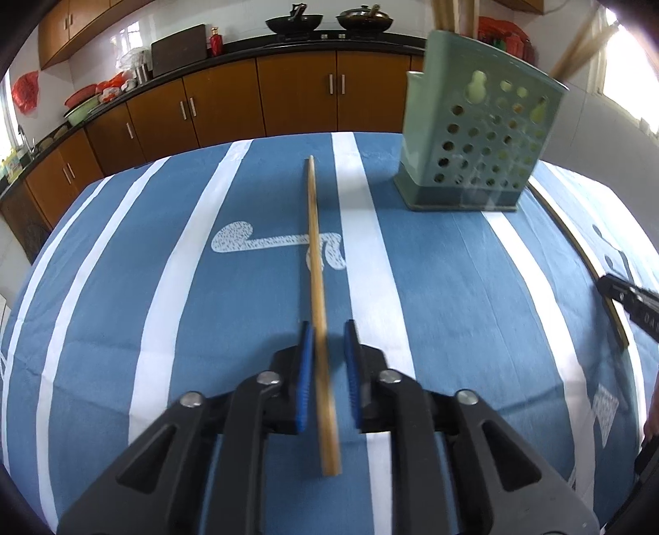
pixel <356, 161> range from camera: 0.242 m
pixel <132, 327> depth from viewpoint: 0.127 m
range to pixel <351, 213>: 0.189 m
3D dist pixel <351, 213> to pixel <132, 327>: 0.179 m
